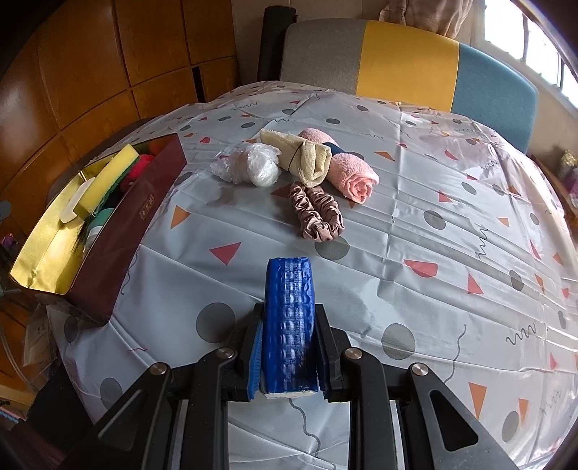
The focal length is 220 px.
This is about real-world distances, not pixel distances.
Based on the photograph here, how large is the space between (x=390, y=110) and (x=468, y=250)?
46.9cm

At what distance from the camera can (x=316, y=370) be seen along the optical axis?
8.8 centimetres

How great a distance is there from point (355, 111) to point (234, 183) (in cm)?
37.4

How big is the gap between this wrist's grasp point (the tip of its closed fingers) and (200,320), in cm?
7.1

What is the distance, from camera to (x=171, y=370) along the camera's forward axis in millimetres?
66

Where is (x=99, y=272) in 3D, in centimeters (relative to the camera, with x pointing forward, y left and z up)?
(14.1, 16.2, -1.7)

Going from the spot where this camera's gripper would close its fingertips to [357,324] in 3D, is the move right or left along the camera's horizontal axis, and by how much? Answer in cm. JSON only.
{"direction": "right", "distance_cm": 4.9}

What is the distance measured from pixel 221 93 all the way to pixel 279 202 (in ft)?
4.25

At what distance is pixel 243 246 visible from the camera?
0.19 meters

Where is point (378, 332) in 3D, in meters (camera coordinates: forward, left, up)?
(0.144, -0.066, -0.057)

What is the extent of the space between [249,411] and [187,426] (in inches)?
3.50

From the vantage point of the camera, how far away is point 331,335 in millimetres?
90

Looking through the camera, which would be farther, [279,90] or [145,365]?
[279,90]

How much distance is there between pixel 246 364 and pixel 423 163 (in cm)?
37.1

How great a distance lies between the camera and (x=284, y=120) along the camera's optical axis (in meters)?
0.38

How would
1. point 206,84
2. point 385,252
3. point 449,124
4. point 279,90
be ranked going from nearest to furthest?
point 385,252 < point 449,124 < point 279,90 < point 206,84

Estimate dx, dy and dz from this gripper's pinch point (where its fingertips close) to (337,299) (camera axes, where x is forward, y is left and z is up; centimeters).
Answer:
(3.2, -3.7, 0.2)

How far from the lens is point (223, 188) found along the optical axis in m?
0.25

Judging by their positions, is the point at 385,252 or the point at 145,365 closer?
the point at 145,365

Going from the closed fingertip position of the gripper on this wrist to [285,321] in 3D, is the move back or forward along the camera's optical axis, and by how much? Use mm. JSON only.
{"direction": "back", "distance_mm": 28}

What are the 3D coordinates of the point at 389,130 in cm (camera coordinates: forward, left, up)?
(38.7, -21.9, 26.2)

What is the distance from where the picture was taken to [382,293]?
0.16 metres

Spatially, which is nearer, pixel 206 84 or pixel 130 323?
pixel 130 323

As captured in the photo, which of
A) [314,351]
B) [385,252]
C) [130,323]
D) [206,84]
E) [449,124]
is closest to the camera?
[314,351]

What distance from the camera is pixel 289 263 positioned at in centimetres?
12.0

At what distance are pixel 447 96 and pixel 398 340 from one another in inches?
34.19

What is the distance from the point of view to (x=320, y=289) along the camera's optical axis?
6.60 inches
